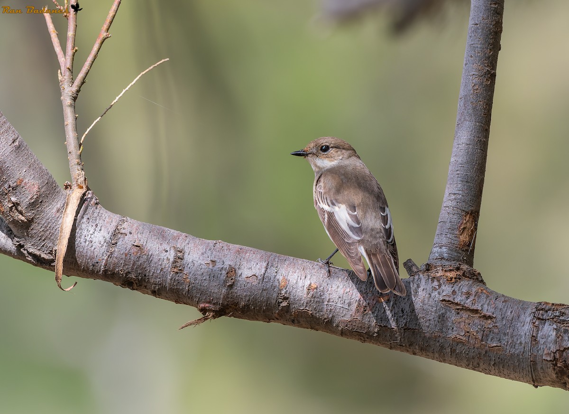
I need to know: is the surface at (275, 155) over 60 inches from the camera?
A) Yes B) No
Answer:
B
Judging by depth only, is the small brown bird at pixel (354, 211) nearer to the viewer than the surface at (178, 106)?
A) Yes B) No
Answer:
A
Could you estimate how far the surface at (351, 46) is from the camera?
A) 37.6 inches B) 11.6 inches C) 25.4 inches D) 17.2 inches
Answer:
C
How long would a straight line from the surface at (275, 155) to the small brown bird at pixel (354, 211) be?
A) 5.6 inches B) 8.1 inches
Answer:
B
